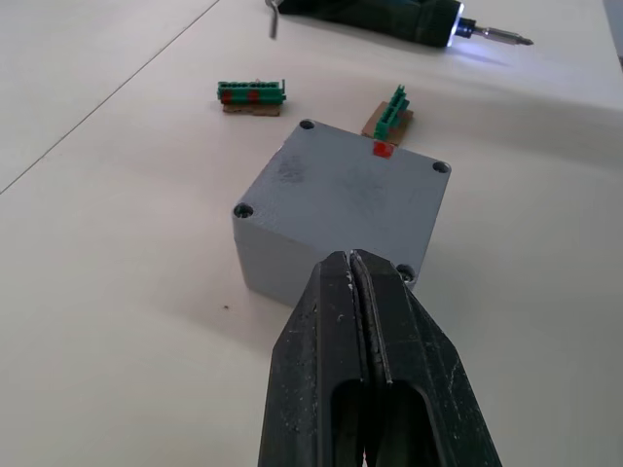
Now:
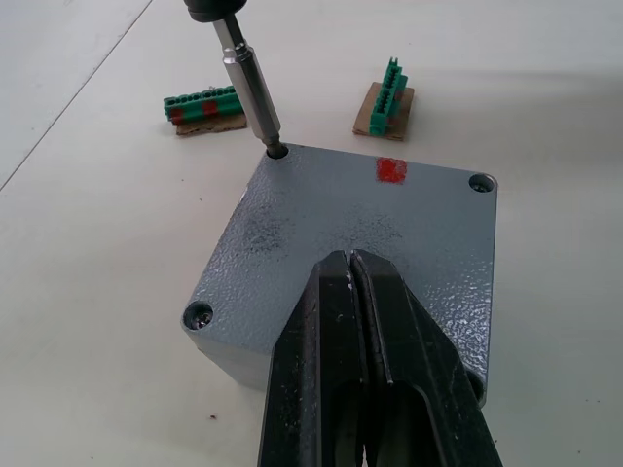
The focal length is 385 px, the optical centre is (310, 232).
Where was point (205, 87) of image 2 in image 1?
[253, 78]
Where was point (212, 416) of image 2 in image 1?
[225, 307]
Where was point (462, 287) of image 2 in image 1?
[415, 222]
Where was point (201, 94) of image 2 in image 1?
[248, 84]
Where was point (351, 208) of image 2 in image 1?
[352, 168]
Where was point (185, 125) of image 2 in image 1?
[230, 105]
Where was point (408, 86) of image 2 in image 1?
[408, 108]
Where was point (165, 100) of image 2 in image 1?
[219, 83]
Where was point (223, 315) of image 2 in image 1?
[260, 213]
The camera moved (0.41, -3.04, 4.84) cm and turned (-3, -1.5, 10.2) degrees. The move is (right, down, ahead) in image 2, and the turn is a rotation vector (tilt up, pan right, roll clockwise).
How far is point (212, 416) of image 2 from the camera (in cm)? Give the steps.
Same point in image 1: (225, 307)
Lens distortion: small
Corrected for the turn = (225, 307) rotated by (3, 1.5, -10.2) degrees = (249, 299)
Disparity in y = 299 - 416 = -117 px
Pixels from centre = 299 - 232 = 67 px
Depth = (focal length × move down - pixels from centre × move ahead) / disparity = (385 × (-3.04) - 67 × 4.84) / (-117) = (-1170.4 - 324.28) / (-117) = -1494.68 / (-117) = 12.8 cm
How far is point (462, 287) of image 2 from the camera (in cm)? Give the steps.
Same point in image 1: (415, 222)
Lens distortion: small
Corrected for the turn = (415, 222) rotated by (3, 1.5, -10.2) degrees = (421, 182)
Disparity in y = 182 - 287 = -105 px
Pixels from centre = 182 - 232 = -50 px
Depth = (focal length × move down - pixels from centre × move ahead) / disparity = (385 × (-3.04) - (-50) × 4.84) / (-105) = (-1170.4 - (-242)) / (-105) = -928.4 / (-105) = 8.8 cm
